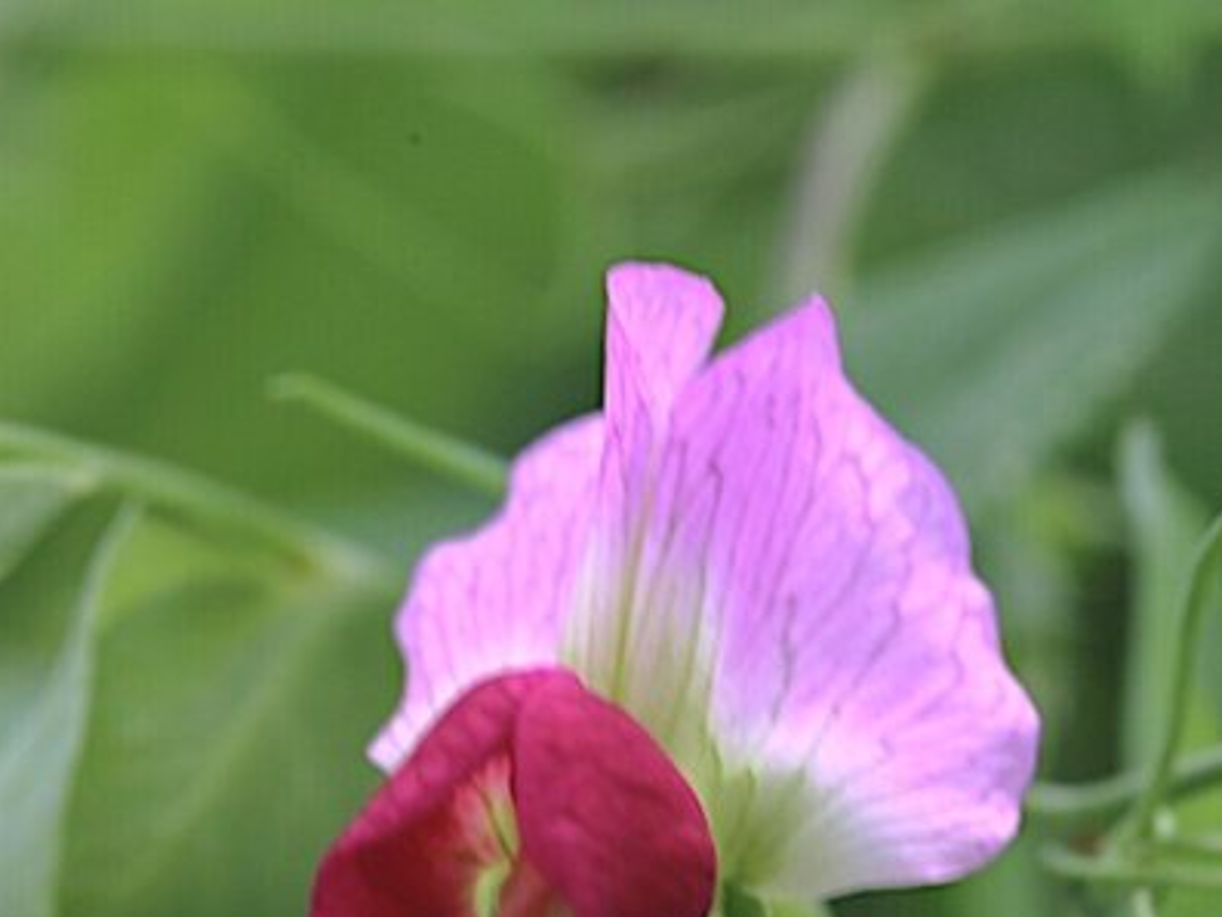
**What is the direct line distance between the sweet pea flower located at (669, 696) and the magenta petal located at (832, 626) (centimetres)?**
Straight-line distance, the sweet pea flower located at (669, 696) to the magenta petal located at (832, 626): 1.0cm.

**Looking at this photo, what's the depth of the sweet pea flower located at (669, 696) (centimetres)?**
The z-distance from the camera to the sweet pea flower located at (669, 696) is 21.2cm.

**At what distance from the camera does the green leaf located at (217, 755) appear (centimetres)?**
In camera coordinates, the green leaf located at (217, 755) has a depth of 25.7cm.

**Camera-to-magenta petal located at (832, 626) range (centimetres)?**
The camera is separated from the magenta petal located at (832, 626) by 20.5cm.

